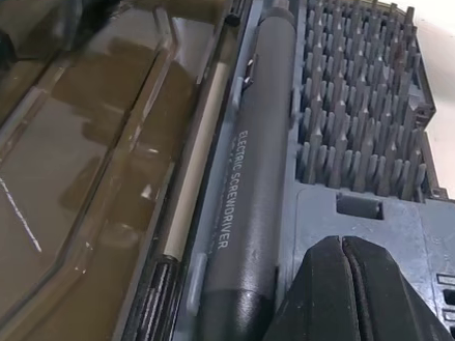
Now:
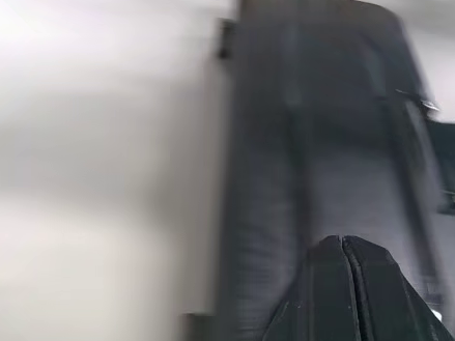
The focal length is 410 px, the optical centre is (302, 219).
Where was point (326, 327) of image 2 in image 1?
on the gripper
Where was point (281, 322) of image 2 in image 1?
on the gripper
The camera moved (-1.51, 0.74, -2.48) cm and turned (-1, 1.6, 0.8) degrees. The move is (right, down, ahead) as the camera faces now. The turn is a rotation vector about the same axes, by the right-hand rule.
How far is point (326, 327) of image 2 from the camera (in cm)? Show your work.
Match in image 1: it moves with the camera, so can't triangulate
Depth by eye ≈ 6.3 cm
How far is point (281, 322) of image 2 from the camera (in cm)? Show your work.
Match in image 1: it moves with the camera, so can't triangulate
Depth by eye ≈ 6.7 cm
